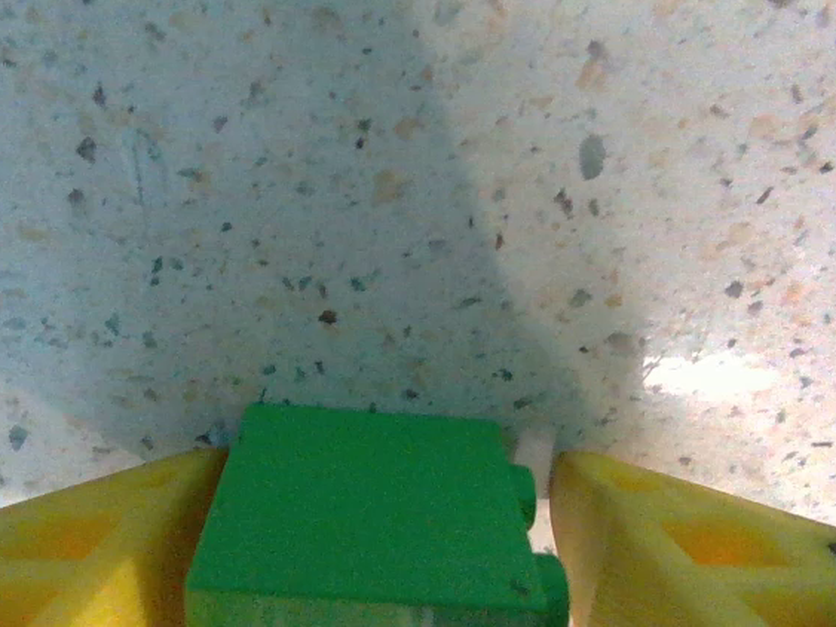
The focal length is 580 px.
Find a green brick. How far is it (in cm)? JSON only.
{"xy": [368, 523], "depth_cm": 6.8}
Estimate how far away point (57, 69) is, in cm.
7.0
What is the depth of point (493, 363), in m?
0.085
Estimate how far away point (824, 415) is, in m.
0.089
